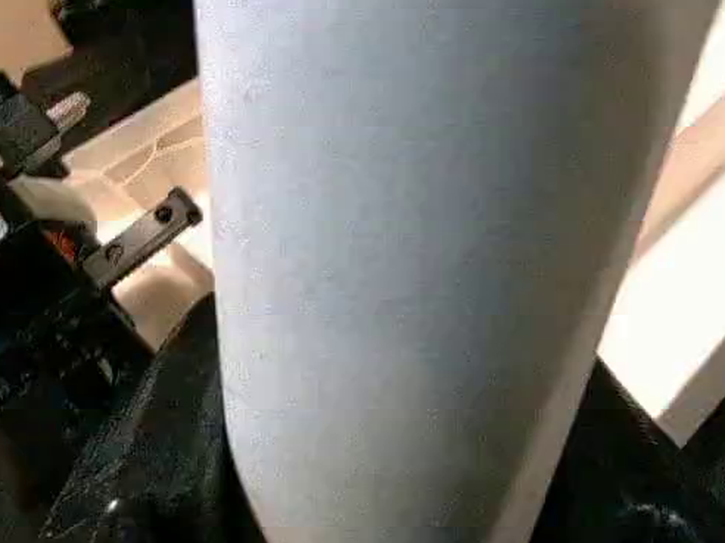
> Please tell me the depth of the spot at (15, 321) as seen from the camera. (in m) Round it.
0.18 meters
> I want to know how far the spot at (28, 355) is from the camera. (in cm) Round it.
18 centimeters
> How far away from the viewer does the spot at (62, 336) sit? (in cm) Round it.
19 centimeters
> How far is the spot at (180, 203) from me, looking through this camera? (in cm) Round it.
21 centimeters
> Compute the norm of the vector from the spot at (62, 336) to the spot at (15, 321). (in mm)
15 millimeters
